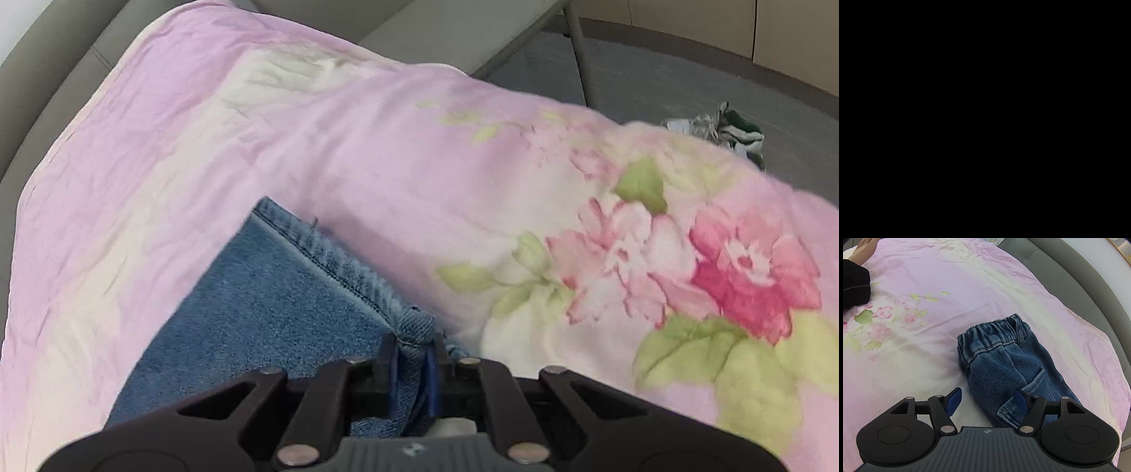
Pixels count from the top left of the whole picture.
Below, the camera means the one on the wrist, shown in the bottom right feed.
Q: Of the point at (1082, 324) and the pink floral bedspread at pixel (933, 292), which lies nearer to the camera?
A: The pink floral bedspread at pixel (933, 292).
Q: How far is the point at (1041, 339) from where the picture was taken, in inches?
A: Approximately 13.8 in.
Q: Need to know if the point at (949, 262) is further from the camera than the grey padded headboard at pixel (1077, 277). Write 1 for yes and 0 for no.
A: 0
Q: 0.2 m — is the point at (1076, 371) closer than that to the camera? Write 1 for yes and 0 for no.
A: 0
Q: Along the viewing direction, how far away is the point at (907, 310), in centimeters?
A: Approximately 17.5 cm.
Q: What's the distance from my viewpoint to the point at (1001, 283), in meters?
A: Approximately 0.412 m.
